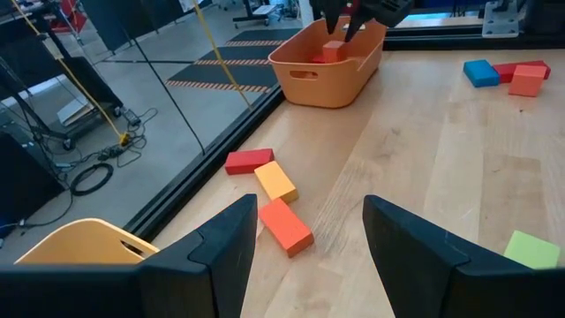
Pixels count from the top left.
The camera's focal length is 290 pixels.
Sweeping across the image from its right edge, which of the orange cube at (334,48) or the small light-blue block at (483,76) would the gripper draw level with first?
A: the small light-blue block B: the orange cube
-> A
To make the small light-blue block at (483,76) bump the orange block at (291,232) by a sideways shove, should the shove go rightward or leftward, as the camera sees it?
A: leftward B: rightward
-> A
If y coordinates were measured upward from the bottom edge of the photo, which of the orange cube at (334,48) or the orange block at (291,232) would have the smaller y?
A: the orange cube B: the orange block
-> B
